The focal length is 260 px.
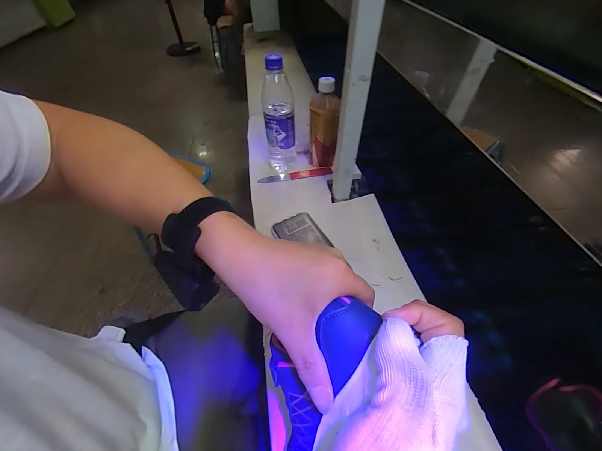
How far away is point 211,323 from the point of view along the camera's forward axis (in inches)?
21.82

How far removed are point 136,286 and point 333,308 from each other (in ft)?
4.615

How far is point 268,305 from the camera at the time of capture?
0.203 metres

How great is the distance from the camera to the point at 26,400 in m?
0.220

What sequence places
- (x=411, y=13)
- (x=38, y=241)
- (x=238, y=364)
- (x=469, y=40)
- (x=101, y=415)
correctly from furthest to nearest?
(x=38, y=241)
(x=238, y=364)
(x=469, y=40)
(x=411, y=13)
(x=101, y=415)

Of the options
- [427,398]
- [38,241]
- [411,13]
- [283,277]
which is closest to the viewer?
[427,398]

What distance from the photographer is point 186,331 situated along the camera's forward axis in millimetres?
515

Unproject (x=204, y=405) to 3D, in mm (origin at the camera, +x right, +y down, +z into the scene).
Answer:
(-163, 303, 433)

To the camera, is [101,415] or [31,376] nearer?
[31,376]

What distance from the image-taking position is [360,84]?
35.9 cm

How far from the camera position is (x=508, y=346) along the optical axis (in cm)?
42.7

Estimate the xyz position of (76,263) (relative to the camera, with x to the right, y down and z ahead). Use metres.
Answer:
(-1.090, 0.183, 1.248)

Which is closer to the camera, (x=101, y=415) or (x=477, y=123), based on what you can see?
(x=101, y=415)

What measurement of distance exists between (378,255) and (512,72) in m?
0.404

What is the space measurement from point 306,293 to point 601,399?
15.54 inches

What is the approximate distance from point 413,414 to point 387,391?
0.050 ft

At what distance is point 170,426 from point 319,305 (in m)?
0.341

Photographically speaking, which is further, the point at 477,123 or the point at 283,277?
the point at 477,123

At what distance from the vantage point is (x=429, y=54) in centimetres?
45.3

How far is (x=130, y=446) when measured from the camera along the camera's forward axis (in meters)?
0.301

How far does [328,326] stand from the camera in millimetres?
197

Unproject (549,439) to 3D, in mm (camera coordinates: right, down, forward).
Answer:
(291, 250, 301)

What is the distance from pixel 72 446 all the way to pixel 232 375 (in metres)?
0.276
